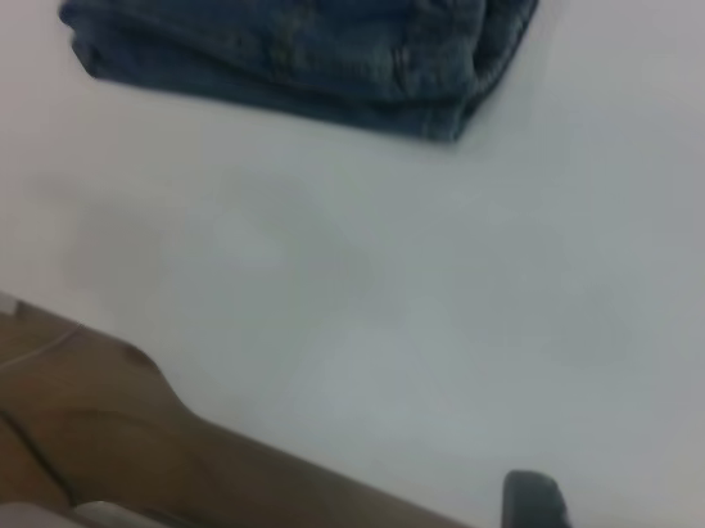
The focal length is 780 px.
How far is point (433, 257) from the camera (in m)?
0.456
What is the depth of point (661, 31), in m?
0.471
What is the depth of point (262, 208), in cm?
46.9
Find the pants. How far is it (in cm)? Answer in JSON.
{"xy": [317, 58], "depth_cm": 45.1}
